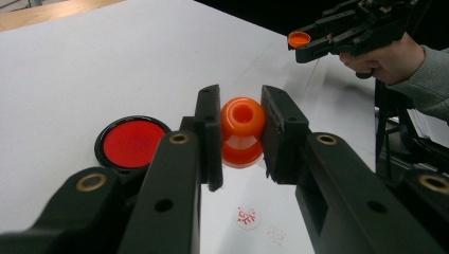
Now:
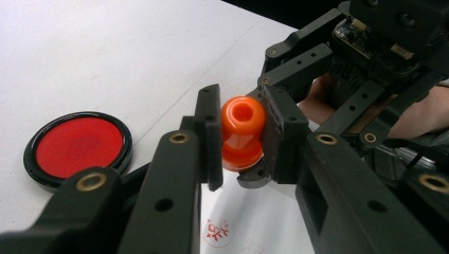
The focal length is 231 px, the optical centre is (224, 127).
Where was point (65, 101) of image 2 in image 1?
[118, 106]
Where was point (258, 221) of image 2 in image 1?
[280, 211]
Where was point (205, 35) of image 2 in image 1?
[230, 52]
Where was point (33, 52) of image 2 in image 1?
[90, 66]
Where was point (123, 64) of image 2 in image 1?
[162, 76]
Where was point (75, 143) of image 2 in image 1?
[132, 140]
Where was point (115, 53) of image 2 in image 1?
[155, 67]
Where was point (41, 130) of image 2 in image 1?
[105, 130]
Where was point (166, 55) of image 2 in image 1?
[198, 69]
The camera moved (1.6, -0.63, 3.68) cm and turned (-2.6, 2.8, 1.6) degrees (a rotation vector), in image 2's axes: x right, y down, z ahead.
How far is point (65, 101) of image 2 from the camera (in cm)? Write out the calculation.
Match in image 1: (118, 106)
Lens distortion: small
Without the rotation = (118, 106) rotated by (2.6, -2.8, -1.6) degrees = (103, 98)
Parallax in x = 103 - 65 = 38 px
Pixels from centre = 103 - 224 = -121 px
Depth = (focal length * move right - pixels from centre * move ahead) / parallax = (231 * 1.6 - (-121) * 3.68) / 38 = (369.6 - (-445.28)) / 38 = 814.88 / 38 = 21.4 cm
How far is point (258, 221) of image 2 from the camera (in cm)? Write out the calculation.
Match in image 1: (280, 211)
Lens distortion: small
Without the rotation = (280, 211) rotated by (2.6, -2.8, -1.6) degrees = (270, 197)
Parallax in y = 197 - 221 = -24 px
Pixels from centre = 197 - 127 = 70 px
Depth = (focal length * move down - pixels from centre * move ahead) / parallax = (231 * (-0.63) - 70 * 3.68) / (-24) = (-145.53 - 257.6) / (-24) = -403.13 / (-24) = 16.8 cm
